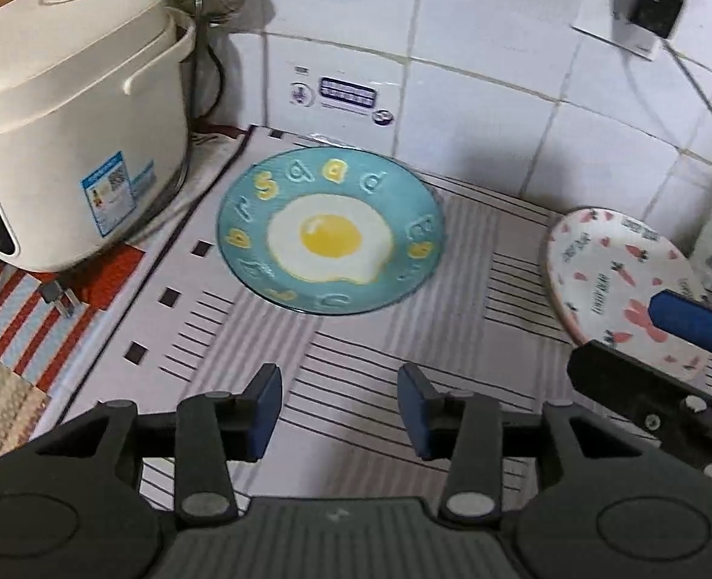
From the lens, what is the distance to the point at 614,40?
29.5cm

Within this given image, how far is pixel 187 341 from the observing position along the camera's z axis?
371 millimetres

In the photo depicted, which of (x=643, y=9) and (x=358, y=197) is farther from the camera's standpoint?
(x=358, y=197)

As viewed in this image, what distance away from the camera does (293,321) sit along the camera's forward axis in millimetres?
395

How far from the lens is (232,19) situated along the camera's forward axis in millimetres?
386

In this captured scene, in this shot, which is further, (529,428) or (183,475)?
(529,428)

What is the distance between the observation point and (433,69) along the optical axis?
381mm

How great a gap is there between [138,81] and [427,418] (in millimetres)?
340

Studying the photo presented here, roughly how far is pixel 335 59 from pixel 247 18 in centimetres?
9.7

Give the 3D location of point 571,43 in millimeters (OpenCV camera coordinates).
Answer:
(185, -205, 315)

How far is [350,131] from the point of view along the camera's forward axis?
18.21 inches

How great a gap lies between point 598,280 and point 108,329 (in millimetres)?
469

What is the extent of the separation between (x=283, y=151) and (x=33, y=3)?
31.9 centimetres

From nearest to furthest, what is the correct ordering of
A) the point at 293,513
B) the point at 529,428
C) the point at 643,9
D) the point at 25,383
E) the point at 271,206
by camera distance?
the point at 293,513 → the point at 529,428 → the point at 643,9 → the point at 25,383 → the point at 271,206

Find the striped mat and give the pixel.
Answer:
[390, 355]

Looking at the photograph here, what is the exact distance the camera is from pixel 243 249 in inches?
15.72

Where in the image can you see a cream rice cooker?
(51,119)

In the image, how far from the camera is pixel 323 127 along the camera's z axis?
467mm

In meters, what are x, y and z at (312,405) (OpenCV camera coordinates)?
(-0.034, 0.092, 0.354)
